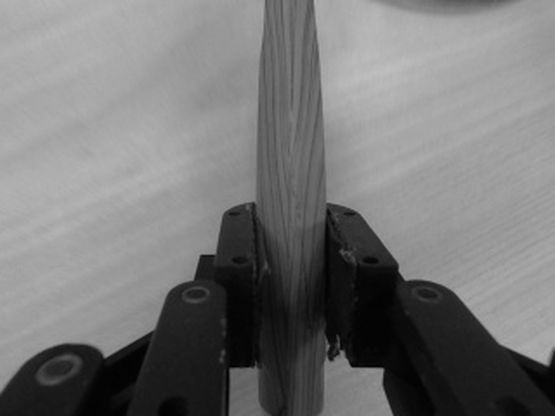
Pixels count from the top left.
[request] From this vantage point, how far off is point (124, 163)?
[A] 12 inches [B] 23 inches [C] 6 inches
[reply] C
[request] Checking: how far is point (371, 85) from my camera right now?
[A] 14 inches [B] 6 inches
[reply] B
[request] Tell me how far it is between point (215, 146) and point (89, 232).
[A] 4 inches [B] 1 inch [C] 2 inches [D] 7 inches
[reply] C
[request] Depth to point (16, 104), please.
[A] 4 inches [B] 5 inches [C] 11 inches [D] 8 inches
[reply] B
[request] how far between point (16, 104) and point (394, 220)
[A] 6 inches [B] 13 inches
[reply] A
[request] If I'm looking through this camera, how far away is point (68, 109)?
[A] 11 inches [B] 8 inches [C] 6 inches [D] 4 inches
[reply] C
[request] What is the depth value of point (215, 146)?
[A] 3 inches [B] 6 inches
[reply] B
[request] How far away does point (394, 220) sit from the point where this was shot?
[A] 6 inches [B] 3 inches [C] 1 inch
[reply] A
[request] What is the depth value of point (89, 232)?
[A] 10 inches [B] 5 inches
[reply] B
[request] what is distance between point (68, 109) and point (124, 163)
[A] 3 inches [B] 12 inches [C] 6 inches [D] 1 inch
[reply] D
